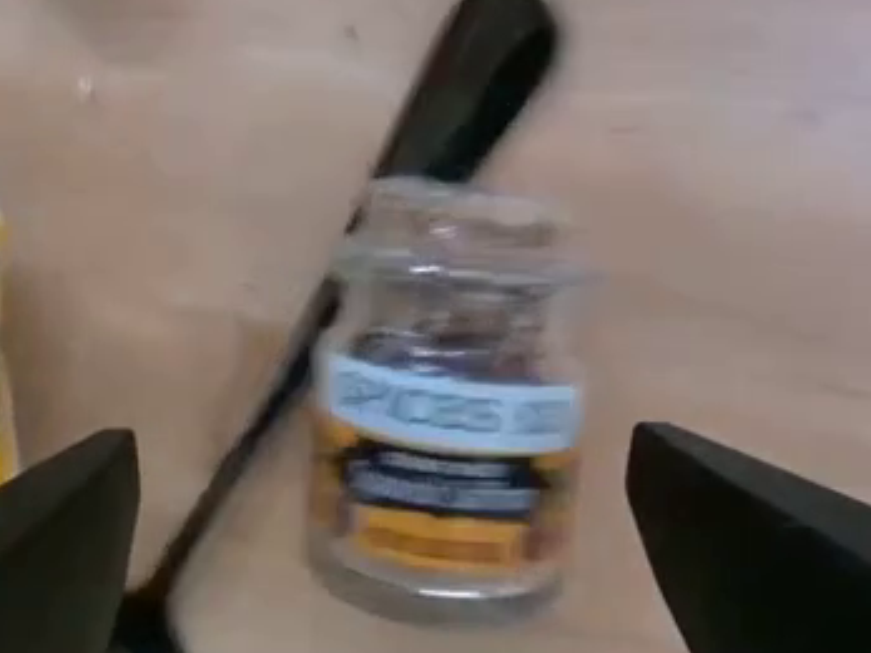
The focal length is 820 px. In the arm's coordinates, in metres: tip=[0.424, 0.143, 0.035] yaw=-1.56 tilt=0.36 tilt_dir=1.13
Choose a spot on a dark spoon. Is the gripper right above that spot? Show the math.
Dark spoon: pixel (493, 51)
Spot straight below the gripper: (405, 469)
Error right in the picture: about 0.004 m
Error up in the picture: about 0.057 m
Picture right, in the arm's axes = (cos(yaw), sin(yaw)) = (cos(-1.56), sin(-1.56)) = (0.011, -1.000)
Picture up, in the arm's axes = (-sin(yaw), cos(yaw)) = (1.000, 0.011)
Move = error right * picture right + error up * picture up = 0.004 * (0.011, -1.000) + 0.057 * (1.000, 0.011) = (0.057, -0.003) m
New position = tip + move = (0.424, 0.143) + (0.057, -0.003) = (0.481, 0.140) m
Distance to move = sqrt(0.057^2 + (-0.003)^2) = 0.057 m
Lined up (within 0.02 m)? 0.057 >= 0.02, so no
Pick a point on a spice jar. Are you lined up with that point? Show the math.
Spice jar: pixel (448, 365)
Spot straight below the gripper: (405, 469)
Error right in the picture: about 0.004 m
Error up in the picture: about 0.014 m
Picture right, in the arm's axes = (cos(yaw), sin(yaw)) = (cos(-1.56), sin(-1.56)) = (0.011, -1.000)
Picture up, in the arm's axes = (-sin(yaw), cos(yaw)) = (1.000, 0.011)
Move = error right * picture right + error up * picture up = 0.004 * (0.011, -1.000) + 0.014 * (1.000, 0.011) = (0.014, -0.004) m
New position = tip + move = (0.424, 0.143) + (0.014, -0.004) = (0.438, 0.139) m
Distance to move = sqrt(0.014^2 + (-0.004)^2) = 0.015 m
Lined up (within 0.02 m)? 0.015 < 0.02, so yes
